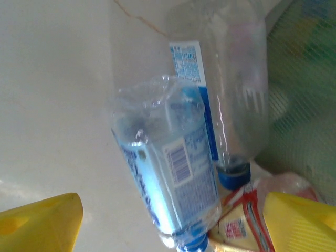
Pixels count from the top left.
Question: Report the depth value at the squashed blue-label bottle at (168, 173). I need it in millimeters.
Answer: 124 mm

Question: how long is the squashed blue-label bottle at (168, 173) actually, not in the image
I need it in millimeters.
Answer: 123 mm

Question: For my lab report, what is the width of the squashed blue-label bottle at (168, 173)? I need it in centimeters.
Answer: 5.3 cm

